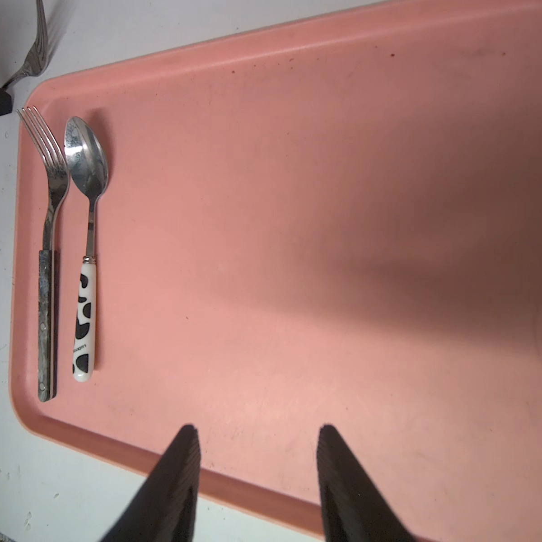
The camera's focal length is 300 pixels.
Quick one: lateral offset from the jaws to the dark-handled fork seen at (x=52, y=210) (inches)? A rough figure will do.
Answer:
7 inches left.
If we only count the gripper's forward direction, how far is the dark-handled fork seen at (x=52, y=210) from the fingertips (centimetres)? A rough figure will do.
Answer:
Approximately 18 centimetres.
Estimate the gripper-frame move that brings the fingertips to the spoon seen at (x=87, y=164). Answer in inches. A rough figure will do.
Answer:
You'd move 5 inches left, 2 inches up and 7 inches forward.
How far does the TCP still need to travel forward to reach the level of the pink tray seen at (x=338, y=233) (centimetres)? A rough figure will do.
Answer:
Approximately 10 centimetres.
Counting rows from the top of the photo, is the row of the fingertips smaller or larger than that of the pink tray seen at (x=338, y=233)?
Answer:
The row number is larger for the fingertips.
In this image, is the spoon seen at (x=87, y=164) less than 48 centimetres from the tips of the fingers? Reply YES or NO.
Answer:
YES.
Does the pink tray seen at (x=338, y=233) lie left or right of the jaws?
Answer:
Right.
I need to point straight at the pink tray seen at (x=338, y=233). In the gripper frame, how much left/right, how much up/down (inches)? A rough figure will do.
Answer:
2 inches right / 1 inch up.
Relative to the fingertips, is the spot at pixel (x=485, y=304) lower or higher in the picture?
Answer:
The spot at pixel (x=485, y=304) is higher in the picture.
